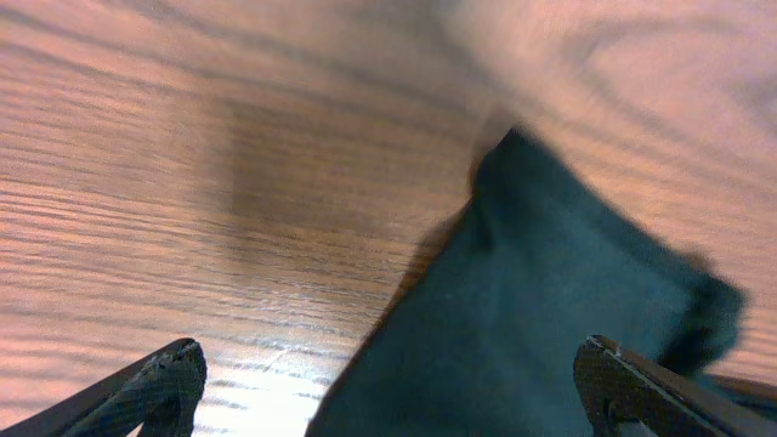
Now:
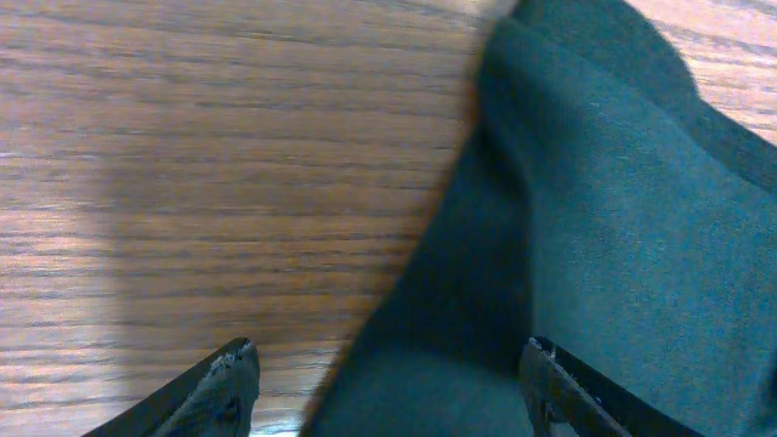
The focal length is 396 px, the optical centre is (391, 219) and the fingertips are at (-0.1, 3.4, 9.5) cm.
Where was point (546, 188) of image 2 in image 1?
[509, 245]
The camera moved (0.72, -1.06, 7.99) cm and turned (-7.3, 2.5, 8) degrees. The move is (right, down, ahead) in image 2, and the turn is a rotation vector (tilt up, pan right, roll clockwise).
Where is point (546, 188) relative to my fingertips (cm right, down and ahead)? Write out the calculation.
Match in image 1: (509, 245)
Lens distortion: small
With the camera's turn undone = (509, 245) rotated by (7.3, -2.5, -8) degrees = (490, 179)
Parallax in x = 490 - 546 = -56 px
Pixels from centre = 490 - 391 = 99 px
Depth = (focal length · move right - pixels from centre · move ahead) / parallax = (396 · 0.72 - 99 · 7.99) / (-56) = (285.12 - 791.01) / (-56) = -505.89 / (-56) = 9.0 cm
Right of the camera = (x - centre x) · depth / focal length = (546 - 391) · 9.0 / 396 = 3.5 cm
Down from the camera = (y - centre y) · depth / focal length = (188 - 219) · 9.0 / 396 = -0.7 cm
Offset = (right, down, depth) - fingertips = (3.5, -0.7, 9.0) - (-0.1, 3.4, 9.5) = (3.6, -4.1, -0.5) cm
Between the fingers? no
